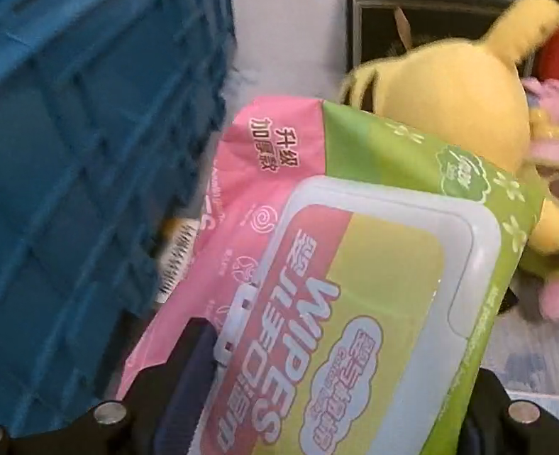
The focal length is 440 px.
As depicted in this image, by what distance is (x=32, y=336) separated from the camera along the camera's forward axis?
19.8cm

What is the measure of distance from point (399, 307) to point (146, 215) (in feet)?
0.871

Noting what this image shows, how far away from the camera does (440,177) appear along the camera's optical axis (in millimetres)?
88

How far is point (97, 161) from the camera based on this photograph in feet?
0.814

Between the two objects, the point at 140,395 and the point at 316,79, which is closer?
the point at 140,395

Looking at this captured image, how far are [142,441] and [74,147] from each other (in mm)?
198

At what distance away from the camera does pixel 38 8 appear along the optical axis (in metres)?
0.191

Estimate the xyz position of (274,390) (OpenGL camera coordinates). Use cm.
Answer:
(-0.2, -3.5, -8.9)

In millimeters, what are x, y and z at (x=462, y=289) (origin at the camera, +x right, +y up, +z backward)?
(34, -12, -75)

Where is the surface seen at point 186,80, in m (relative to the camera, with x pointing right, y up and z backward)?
(-0.085, 0.131, -0.370)

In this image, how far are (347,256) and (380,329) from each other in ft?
0.055

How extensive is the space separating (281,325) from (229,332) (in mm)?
14

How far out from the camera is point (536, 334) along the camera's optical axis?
1.131 ft

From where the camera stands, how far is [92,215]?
248 mm

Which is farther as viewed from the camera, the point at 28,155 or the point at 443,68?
the point at 443,68

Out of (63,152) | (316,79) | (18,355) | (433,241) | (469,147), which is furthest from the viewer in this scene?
(316,79)

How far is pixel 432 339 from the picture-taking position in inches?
2.98

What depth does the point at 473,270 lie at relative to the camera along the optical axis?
0.245ft

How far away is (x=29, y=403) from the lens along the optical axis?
0.623 ft

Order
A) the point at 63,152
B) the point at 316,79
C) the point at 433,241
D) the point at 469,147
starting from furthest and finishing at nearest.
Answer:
1. the point at 316,79
2. the point at 469,147
3. the point at 63,152
4. the point at 433,241

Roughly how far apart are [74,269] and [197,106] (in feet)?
0.703

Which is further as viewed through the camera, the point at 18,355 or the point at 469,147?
the point at 469,147

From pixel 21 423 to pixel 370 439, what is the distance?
19.6 centimetres
